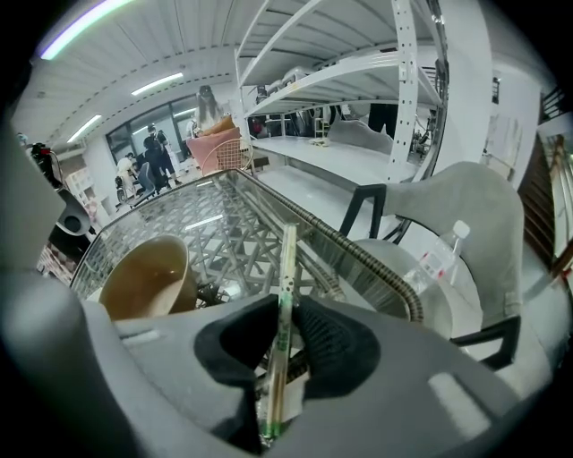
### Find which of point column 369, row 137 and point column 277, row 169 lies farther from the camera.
Point column 277, row 169.

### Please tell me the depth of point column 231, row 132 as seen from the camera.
Roughly 1.246m.

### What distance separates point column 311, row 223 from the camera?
Roughly 0.184m.

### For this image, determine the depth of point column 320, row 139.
Roughly 0.853m.

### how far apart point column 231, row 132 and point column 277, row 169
Roughly 0.914m.

